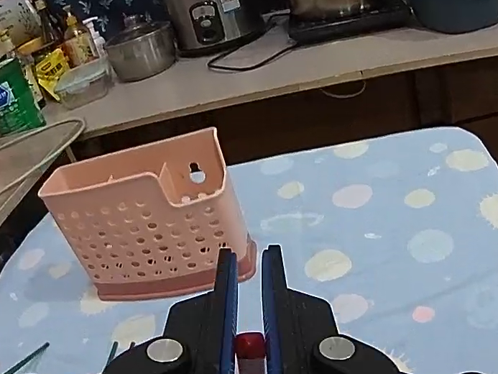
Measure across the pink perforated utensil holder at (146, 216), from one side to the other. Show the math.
Real span ≈ 15.8 cm
Edge pixels: (129, 149), (166, 295)
Span in pixels = √((166 - 129)² + (295 - 149)²) = 151 px
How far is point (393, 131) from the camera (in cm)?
94.6
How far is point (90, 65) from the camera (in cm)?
111.1
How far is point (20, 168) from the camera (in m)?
0.733
